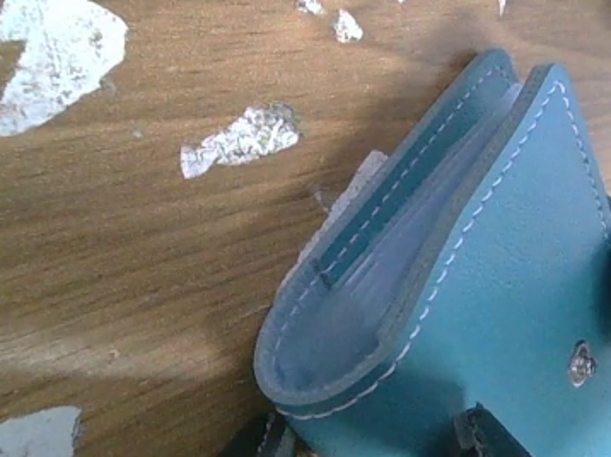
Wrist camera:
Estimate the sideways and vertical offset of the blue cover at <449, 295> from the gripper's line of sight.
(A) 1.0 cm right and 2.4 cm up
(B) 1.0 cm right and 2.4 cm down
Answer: A
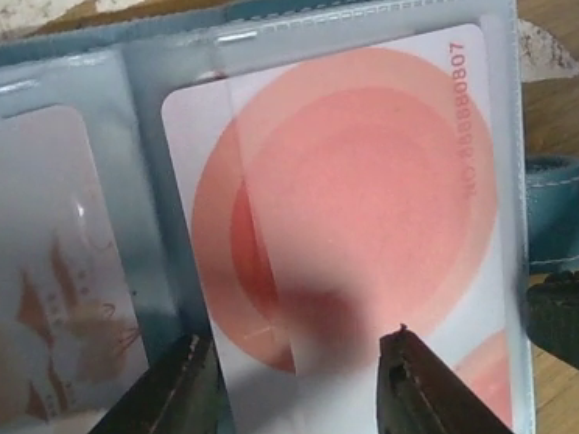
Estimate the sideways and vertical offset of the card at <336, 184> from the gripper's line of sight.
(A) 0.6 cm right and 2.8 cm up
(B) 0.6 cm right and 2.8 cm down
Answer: A
